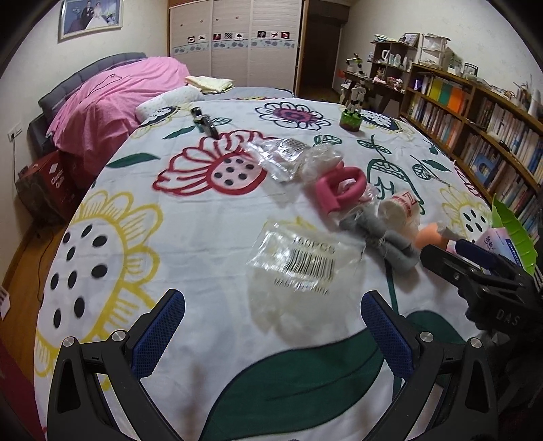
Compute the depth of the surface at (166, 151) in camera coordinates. 27.2 centimeters
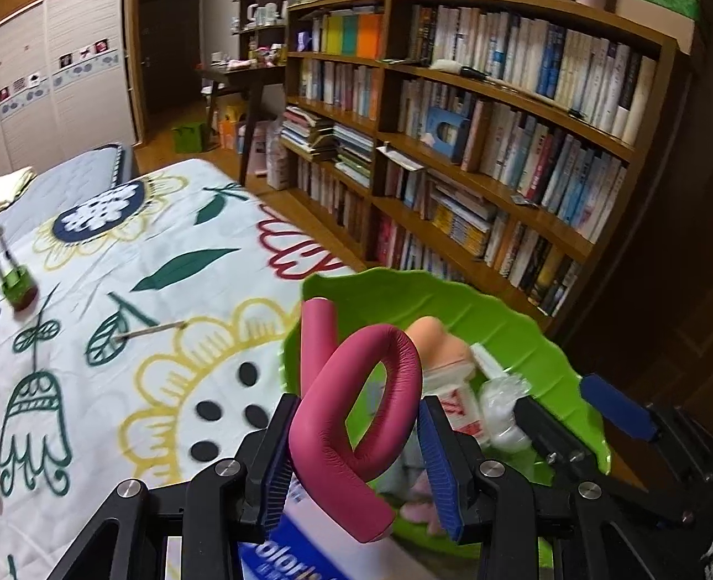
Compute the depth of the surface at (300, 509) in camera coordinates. 12.5 centimeters
